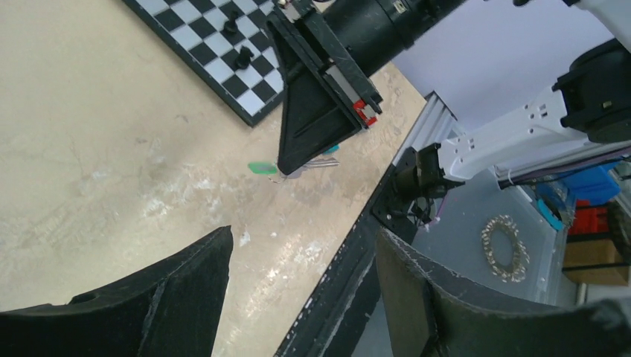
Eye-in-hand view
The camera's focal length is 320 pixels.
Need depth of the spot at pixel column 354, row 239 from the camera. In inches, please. The camera sees the spot at pixel column 354, row 239 at a depth of 22.9 inches.
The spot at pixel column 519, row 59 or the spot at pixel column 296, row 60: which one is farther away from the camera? Comparing how far the spot at pixel column 519, row 59 and the spot at pixel column 296, row 60 are from the camera, the farther is the spot at pixel column 519, row 59.
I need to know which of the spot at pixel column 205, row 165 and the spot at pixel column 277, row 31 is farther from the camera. Of the pair the spot at pixel column 205, row 165 and the spot at pixel column 277, row 31, the one farther out is the spot at pixel column 205, row 165.
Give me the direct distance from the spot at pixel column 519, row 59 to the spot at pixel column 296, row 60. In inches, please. From the spot at pixel column 519, row 59 to the spot at pixel column 296, row 60 it is 24.7 inches.
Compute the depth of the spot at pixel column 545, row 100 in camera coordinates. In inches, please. From where the picture was taken, the spot at pixel column 545, row 100 is about 15.3 inches away.
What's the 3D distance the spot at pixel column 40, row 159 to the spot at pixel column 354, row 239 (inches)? Measured in 3D, the distance from the spot at pixel column 40, row 159 to the spot at pixel column 354, row 239 is 18.5 inches.
